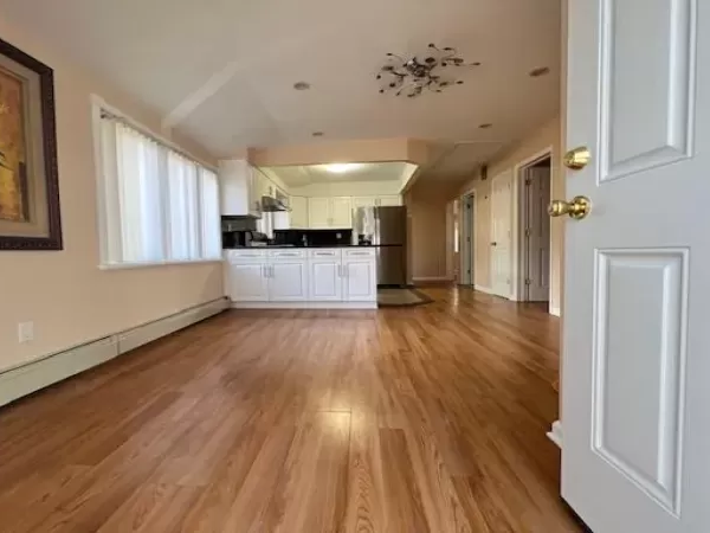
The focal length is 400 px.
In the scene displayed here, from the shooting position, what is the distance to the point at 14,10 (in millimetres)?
1934

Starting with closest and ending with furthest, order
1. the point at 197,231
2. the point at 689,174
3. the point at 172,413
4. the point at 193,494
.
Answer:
the point at 689,174
the point at 193,494
the point at 172,413
the point at 197,231

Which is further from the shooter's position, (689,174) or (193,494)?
(193,494)

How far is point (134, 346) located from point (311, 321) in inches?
68.3

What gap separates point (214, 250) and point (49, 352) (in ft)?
9.35

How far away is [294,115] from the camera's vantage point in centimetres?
409

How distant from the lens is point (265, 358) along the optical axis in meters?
2.73

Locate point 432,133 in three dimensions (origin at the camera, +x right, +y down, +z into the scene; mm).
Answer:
(905, -1593, 4882)

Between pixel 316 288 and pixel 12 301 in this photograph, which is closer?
pixel 12 301

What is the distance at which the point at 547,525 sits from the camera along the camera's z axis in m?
1.10

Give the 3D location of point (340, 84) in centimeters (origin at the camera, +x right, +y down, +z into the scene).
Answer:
(-14, -153, 338)

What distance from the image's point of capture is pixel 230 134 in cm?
438

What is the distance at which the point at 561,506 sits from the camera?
117 cm

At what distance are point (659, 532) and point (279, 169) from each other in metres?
6.44

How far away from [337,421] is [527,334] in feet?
7.73

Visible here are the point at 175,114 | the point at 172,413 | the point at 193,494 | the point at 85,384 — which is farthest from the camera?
the point at 175,114

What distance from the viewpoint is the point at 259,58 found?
284cm

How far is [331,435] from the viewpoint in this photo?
158cm

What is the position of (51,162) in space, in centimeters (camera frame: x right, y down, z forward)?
(-180, -61, 223)

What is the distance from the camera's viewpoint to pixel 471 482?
1.28 metres

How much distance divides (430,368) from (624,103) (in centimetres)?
187

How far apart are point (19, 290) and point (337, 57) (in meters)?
2.50

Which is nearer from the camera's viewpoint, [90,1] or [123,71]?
[90,1]
